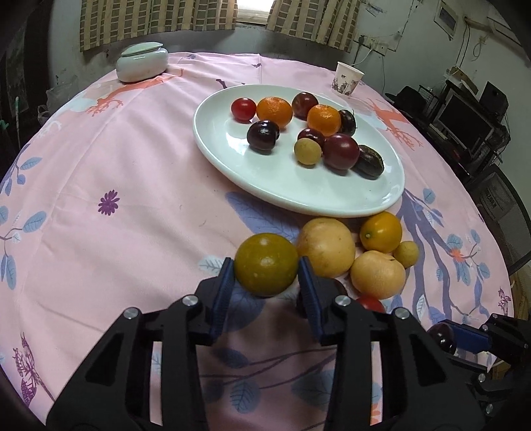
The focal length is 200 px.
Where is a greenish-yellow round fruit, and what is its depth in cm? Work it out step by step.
Position in the image: (266, 264)
Endpoints: (234, 259), (297, 270)
Apparent span = √((297 − 234)² + (270 − 259)²) = 64 px
Physical span ≈ 3.7 cm
Depth = focal length × physical span ÷ apparent span = 200 × 3.7 ÷ 64 = 11.6 cm
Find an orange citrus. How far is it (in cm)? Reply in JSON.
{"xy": [381, 232], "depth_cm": 14.3}
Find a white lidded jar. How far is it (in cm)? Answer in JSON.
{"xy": [142, 63], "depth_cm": 30.5}
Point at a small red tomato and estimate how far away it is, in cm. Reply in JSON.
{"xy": [243, 108], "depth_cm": 22.7}
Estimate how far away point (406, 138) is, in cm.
34.6
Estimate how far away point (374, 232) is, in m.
0.145
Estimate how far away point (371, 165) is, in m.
0.207
